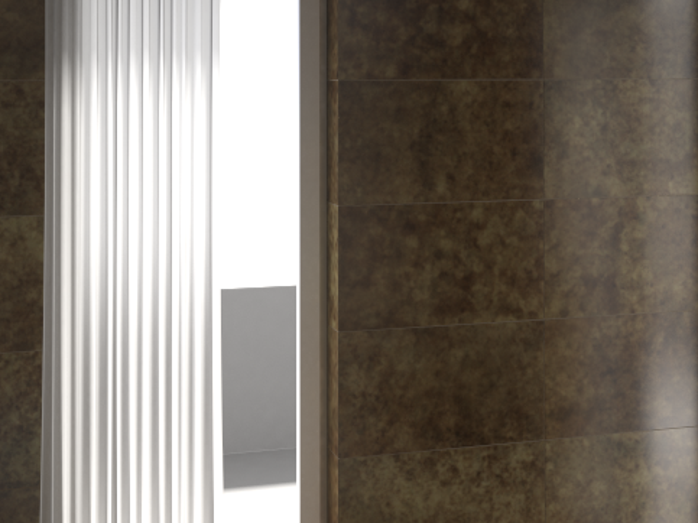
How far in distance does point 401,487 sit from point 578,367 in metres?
0.64

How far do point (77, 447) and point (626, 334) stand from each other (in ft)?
5.39

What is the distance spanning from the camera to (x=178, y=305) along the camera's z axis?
3456mm

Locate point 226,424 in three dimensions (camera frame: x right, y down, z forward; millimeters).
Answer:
(-592, 765, 6254)

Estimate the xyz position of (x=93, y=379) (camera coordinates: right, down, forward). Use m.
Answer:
(-0.68, 0.30, 3.44)

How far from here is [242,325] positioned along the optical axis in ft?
20.4

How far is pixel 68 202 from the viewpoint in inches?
131

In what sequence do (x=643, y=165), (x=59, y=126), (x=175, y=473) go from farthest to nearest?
(x=643, y=165) > (x=175, y=473) > (x=59, y=126)

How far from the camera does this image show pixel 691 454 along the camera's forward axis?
3.99 meters

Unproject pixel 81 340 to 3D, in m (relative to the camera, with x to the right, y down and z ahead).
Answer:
(-0.70, 0.20, 3.38)

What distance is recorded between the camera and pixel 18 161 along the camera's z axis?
10.9 feet

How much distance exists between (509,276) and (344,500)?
791 millimetres

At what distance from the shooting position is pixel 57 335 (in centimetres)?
336

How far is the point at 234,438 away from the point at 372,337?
2.77 metres

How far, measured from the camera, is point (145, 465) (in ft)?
11.5

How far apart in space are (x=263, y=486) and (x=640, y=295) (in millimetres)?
2473

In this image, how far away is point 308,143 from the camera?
11.9ft

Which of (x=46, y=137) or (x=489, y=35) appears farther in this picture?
(x=489, y=35)

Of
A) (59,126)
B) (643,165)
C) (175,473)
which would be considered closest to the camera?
(59,126)

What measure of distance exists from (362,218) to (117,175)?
2.30 ft

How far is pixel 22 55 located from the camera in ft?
10.7

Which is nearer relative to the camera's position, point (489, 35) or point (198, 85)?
point (198, 85)
